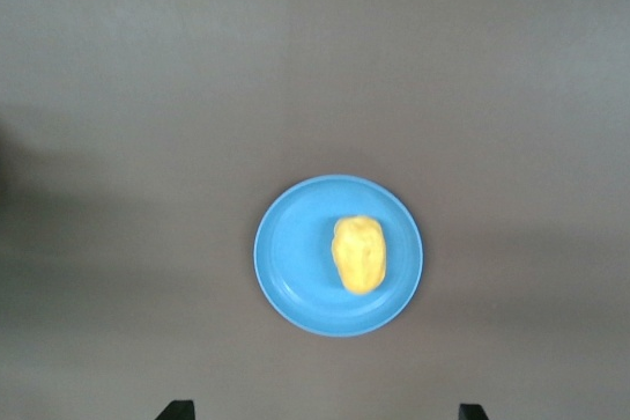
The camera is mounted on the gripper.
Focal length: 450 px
The longest visible dimension of the plated potato is 3.5 in.
The breadth of the plated potato is about 2.3 in.
The distance from the camera to the plated potato comes out to 19.3 in.
